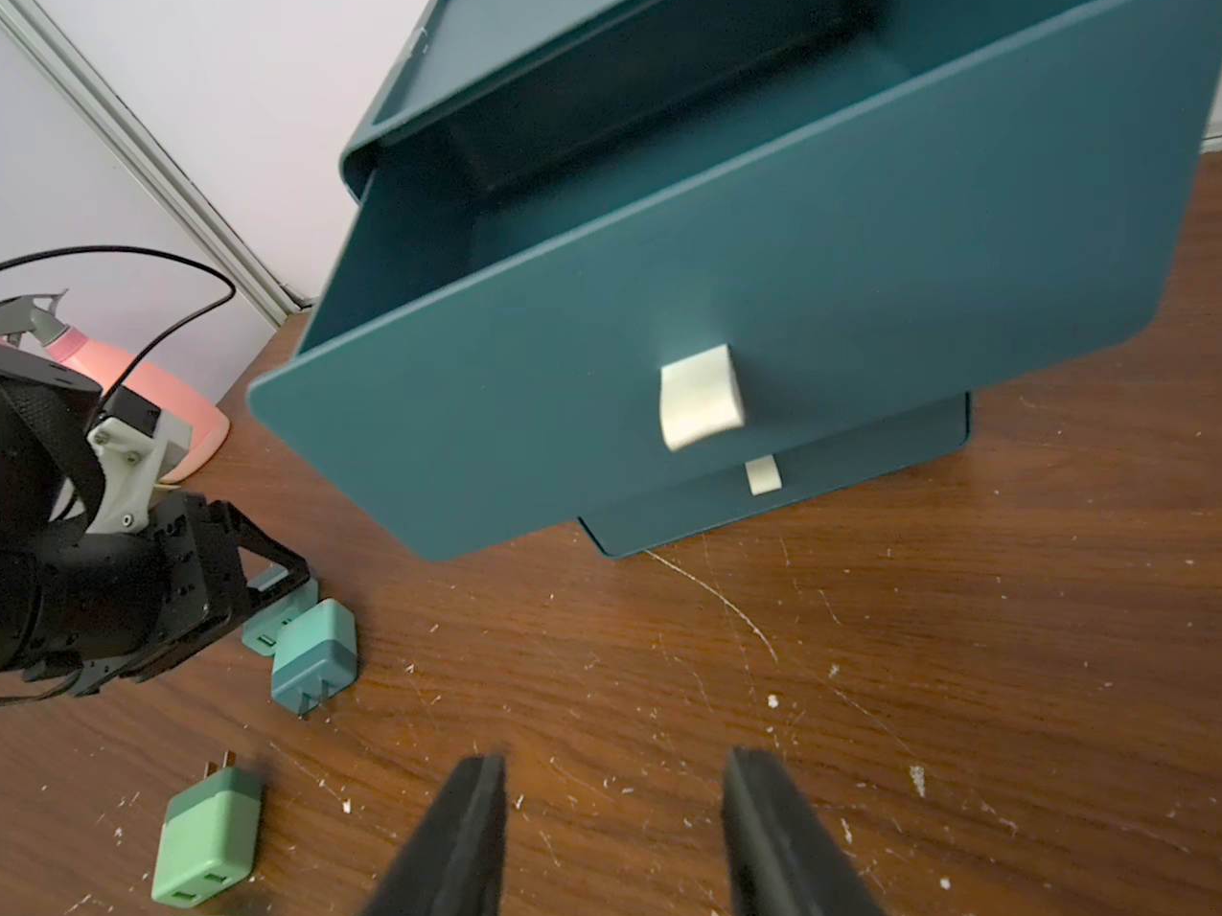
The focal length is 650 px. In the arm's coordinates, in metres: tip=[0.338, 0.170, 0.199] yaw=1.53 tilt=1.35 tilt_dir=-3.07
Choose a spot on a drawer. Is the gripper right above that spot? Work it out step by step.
Drawer: pixel (847, 161)
Where the gripper would land: below the picture
Error right in the picture ≈ 0.066 m
Error up in the picture ≈ 0.076 m
Picture right, in the arm's axes = (cos(yaw), sin(yaw)) = (cos(1.53), sin(1.53)) = (0.041, 0.999)
Picture up, in the arm's axes = (-sin(yaw), cos(yaw)) = (-0.999, 0.041)
Move = error right * picture right + error up * picture up = 0.066 * (0.041, 0.999) + 0.076 * (-0.999, 0.041) = (-0.073, 0.069) m
Goal = tip + move = (0.338, 0.170) + (-0.073, 0.069) = (0.265, 0.239) m
Distance to move = sqrt((-0.073)^2 + 0.069^2) = 0.100 m
Lined up (within 0.02 m)? 0.100 >= 0.02, so no
